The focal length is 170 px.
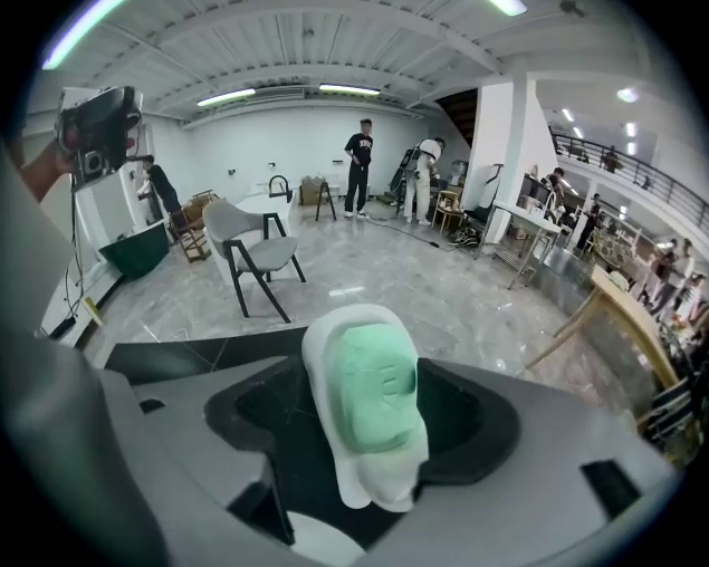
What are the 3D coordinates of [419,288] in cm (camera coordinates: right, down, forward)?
(60.1, 4.9, 149.3)

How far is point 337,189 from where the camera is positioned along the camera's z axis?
3.955 m

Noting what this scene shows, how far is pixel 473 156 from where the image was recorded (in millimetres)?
2042

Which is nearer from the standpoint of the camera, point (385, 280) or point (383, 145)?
point (385, 280)

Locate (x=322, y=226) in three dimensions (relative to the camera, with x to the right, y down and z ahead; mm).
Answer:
(-548, -969, 2701)

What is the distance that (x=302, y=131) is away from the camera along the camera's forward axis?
10.772 ft

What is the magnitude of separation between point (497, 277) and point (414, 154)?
7.348 feet

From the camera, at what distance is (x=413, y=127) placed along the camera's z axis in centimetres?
370.4

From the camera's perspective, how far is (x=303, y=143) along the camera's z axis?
3.494 metres

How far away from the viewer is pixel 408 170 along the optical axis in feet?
7.836

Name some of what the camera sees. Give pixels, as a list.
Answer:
- white soap dish (373, 493)

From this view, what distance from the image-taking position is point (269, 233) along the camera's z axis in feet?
4.006

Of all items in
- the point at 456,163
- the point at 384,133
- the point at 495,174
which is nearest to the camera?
the point at 495,174

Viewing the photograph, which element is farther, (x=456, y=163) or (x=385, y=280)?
(x=456, y=163)

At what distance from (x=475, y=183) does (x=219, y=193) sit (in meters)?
6.044

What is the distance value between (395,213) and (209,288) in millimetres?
3525

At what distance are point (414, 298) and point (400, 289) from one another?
0.156 metres

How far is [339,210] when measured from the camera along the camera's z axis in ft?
11.399
